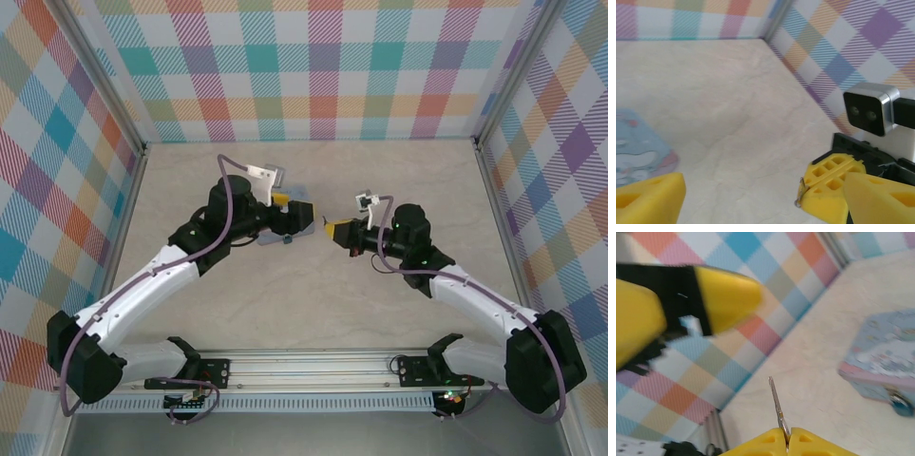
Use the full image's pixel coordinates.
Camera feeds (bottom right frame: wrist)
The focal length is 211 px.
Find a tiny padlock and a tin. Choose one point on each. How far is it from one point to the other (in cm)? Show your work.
Tiny padlock: pixel (901, 406), depth: about 28.2 cm
Tin: pixel (914, 350), depth: about 26.4 cm
Gap across the image: about 7.5 cm
Depth gap = 28.2 - 26.4 = 1.8 cm
Straight-line distance = sqrt(gap across the image^2 + depth gap^2) = sqrt(7.5^2 + 1.8^2) = 7.7 cm
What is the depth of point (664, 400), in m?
0.686
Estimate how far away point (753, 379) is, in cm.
69.5
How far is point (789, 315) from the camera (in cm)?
78.8
